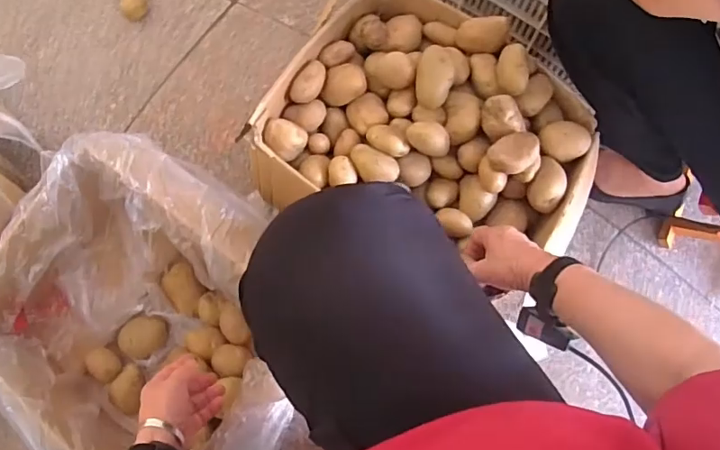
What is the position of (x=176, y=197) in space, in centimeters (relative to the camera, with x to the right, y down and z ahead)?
(-21.7, -3.6, 63.5)

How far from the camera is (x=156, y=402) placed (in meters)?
0.502

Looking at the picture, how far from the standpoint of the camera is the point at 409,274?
1.181ft

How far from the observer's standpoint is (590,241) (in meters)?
0.882

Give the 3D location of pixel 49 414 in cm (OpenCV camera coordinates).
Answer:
(-38.4, 22.9, 57.8)

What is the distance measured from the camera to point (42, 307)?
761 mm

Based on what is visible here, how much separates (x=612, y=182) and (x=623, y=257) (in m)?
0.129

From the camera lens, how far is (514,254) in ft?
1.914

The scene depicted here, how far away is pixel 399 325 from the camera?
0.353 meters

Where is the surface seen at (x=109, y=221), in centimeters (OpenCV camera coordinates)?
(-37.7, -1.1, 77.5)

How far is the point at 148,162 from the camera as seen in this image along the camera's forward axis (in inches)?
26.09

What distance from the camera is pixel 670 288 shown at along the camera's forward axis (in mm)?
870

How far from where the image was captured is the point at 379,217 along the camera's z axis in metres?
0.371

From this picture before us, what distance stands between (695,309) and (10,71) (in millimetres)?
1257
